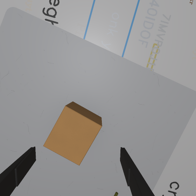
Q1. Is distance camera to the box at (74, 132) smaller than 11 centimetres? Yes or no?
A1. no

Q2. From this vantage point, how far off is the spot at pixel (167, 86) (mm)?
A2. approximately 241 millimetres

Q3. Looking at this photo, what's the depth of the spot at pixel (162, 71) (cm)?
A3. approximately 24.0 centimetres

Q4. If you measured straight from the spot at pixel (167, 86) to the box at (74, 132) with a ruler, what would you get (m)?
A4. approximately 0.170 metres

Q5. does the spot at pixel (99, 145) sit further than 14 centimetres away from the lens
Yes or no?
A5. yes

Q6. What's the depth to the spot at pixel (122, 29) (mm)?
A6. approximately 235 millimetres

